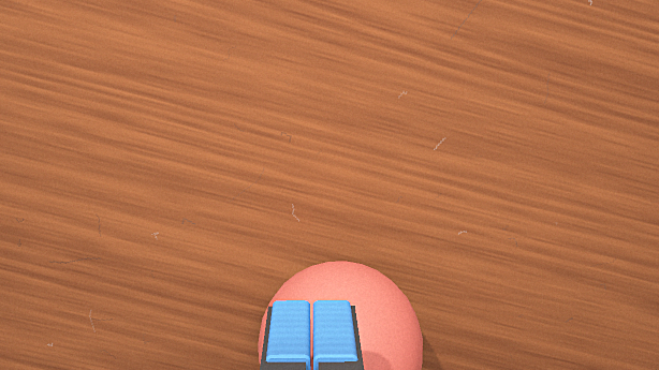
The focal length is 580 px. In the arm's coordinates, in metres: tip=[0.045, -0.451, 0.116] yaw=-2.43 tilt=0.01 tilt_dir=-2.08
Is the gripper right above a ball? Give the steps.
Ball: pixel (376, 316)
Going straight down, the gripper lands at: (308, 231)
Offset right in the picture ≈ 0.020 m
Offset up in the picture ≈ -0.008 m
Picture right, in the arm's axes = (cos(yaw), sin(yaw)) = (cos(-2.43), sin(-2.43)) = (-0.757, -0.653)
Picture up, in the arm's axes = (-sin(yaw), cos(yaw)) = (0.653, -0.757)
Move = offset right × picture right + offset up × picture up = 0.020 × (-0.757, -0.653) + (-0.008) × (0.653, -0.757) = (-0.020, -0.007) m
Goal = tip + move = (0.045, -0.451) + (-0.020, -0.007) = (0.025, -0.458) m
Length of the move = √((-0.020)² + (-0.007)²) = 0.021 m
Lined up (within 0.02 m)? 0.021 ≥ 0.02, so no
